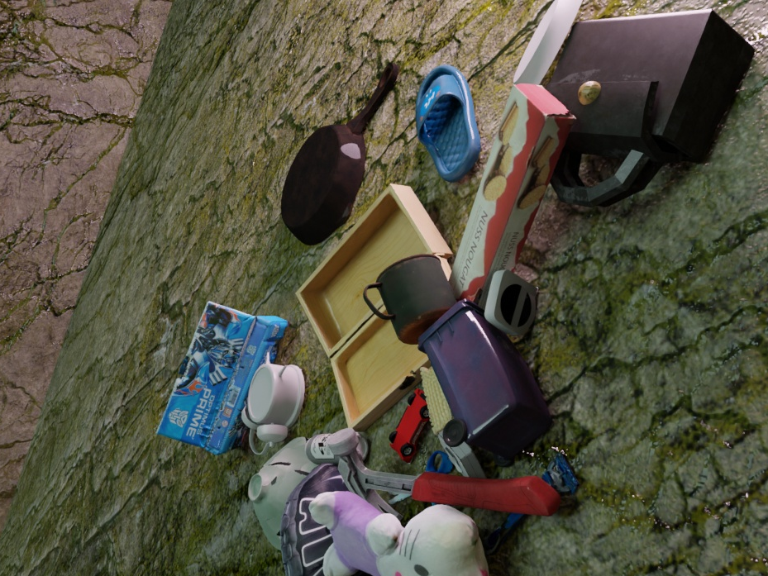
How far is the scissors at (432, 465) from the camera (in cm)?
93.0
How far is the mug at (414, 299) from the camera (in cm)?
90.2
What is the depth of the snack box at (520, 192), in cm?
84.7
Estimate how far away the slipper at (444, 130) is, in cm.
108.1
